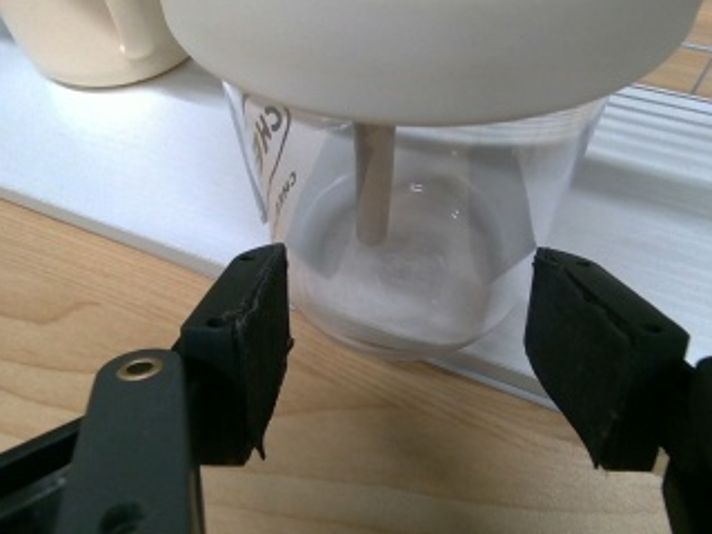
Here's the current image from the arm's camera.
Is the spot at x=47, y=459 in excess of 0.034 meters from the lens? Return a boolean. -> true
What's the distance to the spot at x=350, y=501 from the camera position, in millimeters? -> Looks like 128 millimeters.
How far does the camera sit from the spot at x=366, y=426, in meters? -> I'd say 0.140 meters.
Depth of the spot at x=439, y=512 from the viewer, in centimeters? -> It's 12.5 centimeters away.
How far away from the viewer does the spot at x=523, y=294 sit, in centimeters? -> 13.4 centimeters or so.
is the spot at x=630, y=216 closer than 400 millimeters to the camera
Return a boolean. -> true
